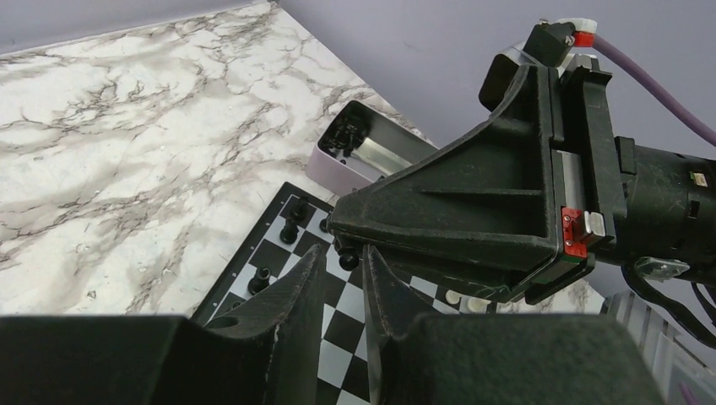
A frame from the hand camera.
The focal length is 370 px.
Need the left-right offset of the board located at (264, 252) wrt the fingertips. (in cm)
8.7 left
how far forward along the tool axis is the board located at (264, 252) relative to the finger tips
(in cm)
11.6
